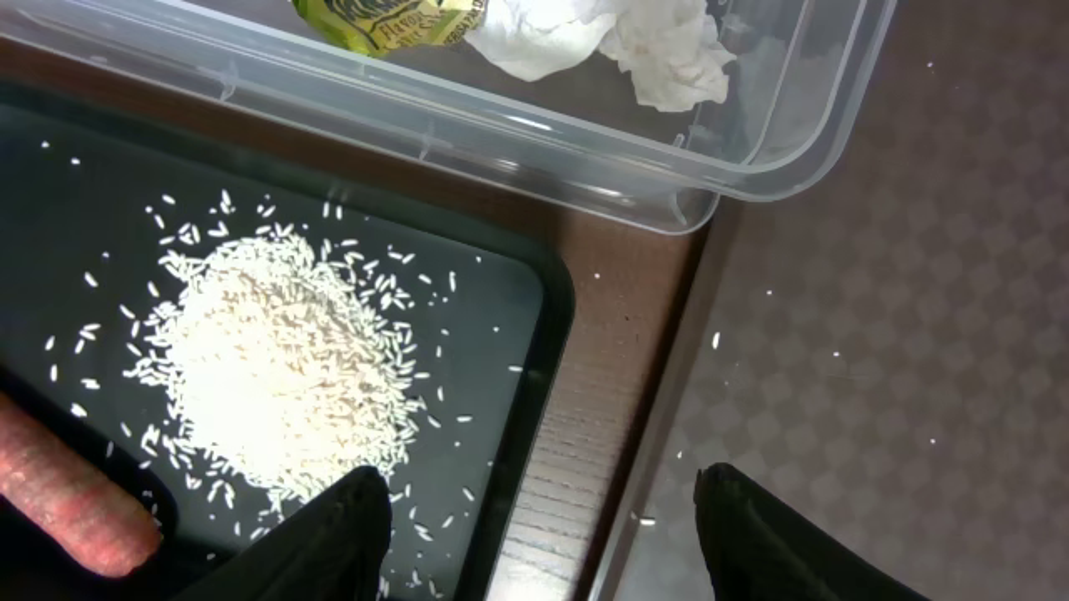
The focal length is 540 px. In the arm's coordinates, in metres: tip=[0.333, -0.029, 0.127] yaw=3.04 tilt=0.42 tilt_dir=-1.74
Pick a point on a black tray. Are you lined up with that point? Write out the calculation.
Black tray: pixel (79, 227)
Going straight down, the gripper lands at: (525, 370)
Gap right in the picture ≈ -0.189 m
Gap up in the picture ≈ 0.057 m
Picture right, in the arm's axes = (cos(yaw), sin(yaw)) = (cos(3.04), sin(3.04)) = (-0.995, 0.101)
Picture up, in the arm's axes = (-sin(yaw), cos(yaw)) = (-0.101, -0.995)
Move = gap right × picture right + gap up × picture up = -0.189 × (-0.995, 0.101) + 0.057 × (-0.101, -0.995) = (0.182, -0.076) m
Target = tip + move = (0.333, -0.029) + (0.182, -0.076) = (0.515, -0.105) m
Distance to move = √(0.182² + (-0.076)²) = 0.197 m
Lined up (within 0.02 m)? 0.197 ≥ 0.02, so no
